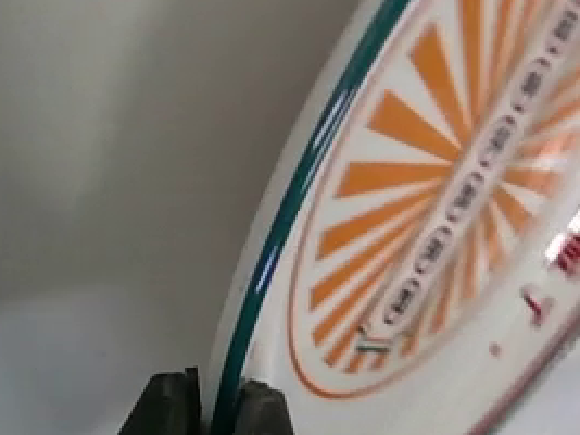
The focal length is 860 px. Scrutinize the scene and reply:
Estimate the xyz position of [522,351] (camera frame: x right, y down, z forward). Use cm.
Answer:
(7.2, 4.2, 26.7)

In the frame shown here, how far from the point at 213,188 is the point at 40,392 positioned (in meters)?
0.053

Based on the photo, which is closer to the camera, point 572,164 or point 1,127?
point 1,127

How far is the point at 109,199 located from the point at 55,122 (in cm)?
1.9

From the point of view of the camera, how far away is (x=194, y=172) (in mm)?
162

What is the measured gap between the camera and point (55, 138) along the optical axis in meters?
0.139

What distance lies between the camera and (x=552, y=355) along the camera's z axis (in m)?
0.283

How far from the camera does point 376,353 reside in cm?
20.8

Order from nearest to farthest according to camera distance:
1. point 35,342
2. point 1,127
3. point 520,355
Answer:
1. point 1,127
2. point 35,342
3. point 520,355

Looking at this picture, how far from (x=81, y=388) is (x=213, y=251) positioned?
0.039 meters

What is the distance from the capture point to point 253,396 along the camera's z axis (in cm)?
13.0

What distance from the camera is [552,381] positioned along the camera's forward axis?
1.040ft

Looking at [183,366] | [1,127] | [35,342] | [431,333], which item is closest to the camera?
[1,127]

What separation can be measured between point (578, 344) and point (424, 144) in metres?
0.166

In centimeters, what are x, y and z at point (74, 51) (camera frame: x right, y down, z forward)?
(-3.3, -2.6, 13.4)

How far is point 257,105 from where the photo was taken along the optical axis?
0.536 feet

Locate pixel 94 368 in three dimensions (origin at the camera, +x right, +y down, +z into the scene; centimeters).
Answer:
(-4.0, 3.1, 17.0)

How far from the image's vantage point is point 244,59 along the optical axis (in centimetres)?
15.6

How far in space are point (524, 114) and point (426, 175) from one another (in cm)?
3.4

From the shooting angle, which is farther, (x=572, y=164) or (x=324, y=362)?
(x=572, y=164)

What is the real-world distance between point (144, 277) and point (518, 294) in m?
0.125

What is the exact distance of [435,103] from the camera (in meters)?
0.176
